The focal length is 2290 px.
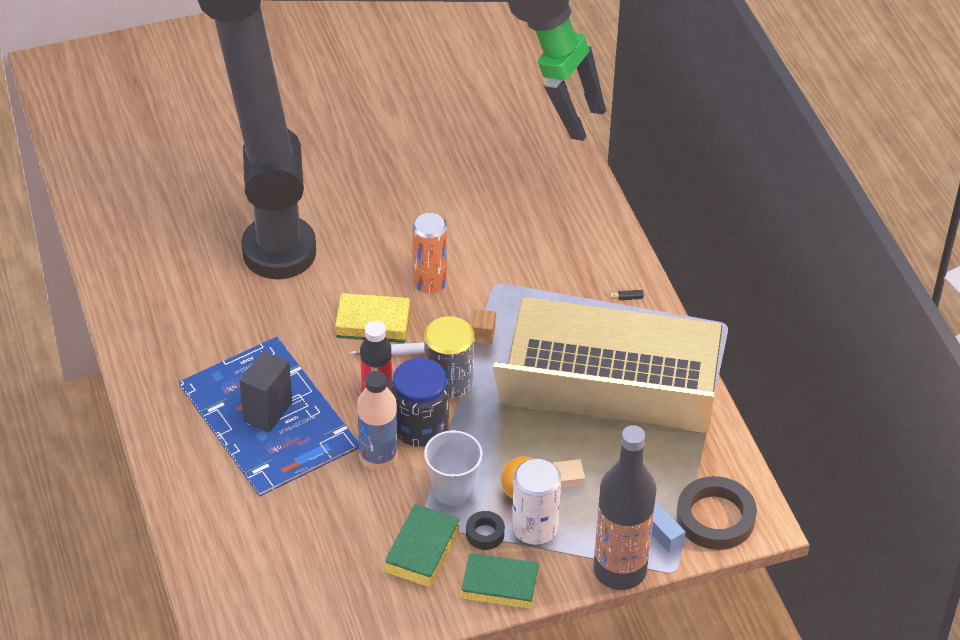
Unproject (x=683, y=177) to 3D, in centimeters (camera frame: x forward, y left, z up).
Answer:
(423.6, -37.6, 26.3)

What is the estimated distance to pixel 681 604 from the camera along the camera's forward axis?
4252mm

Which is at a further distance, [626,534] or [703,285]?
[703,285]

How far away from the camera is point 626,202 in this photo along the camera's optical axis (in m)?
3.719

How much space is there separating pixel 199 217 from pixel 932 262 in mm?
1819

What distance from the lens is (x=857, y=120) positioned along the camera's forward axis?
201.72 inches

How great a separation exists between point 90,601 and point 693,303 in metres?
1.258

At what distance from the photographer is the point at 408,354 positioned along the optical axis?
11.441ft

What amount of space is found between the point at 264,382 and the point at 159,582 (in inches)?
42.08

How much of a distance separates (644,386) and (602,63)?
213.1cm

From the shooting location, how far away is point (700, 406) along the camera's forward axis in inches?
128.62

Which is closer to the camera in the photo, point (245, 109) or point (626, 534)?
point (626, 534)

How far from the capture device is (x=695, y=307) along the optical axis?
434.6cm

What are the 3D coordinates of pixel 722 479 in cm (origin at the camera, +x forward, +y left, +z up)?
(331.3, -35.0, -23.0)

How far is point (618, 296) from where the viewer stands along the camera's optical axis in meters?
3.571

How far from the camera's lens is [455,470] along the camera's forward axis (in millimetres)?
3333

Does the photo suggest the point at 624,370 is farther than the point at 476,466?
Yes
